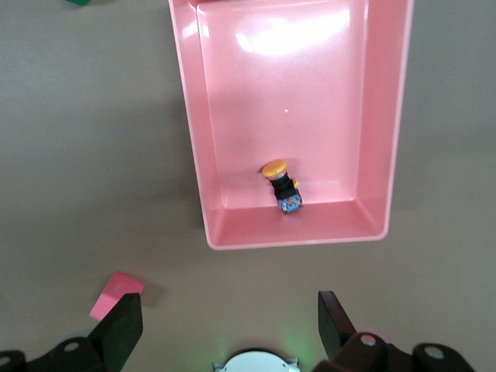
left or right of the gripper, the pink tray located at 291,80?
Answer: Right
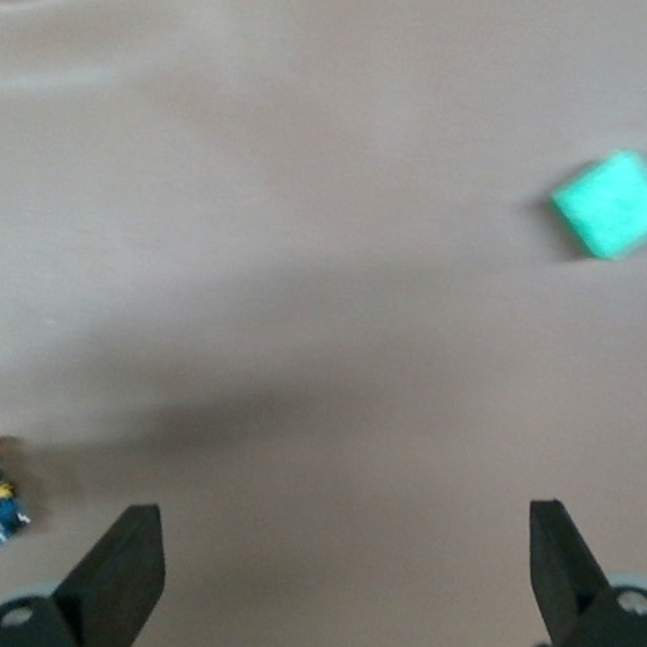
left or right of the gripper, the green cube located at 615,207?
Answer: Right
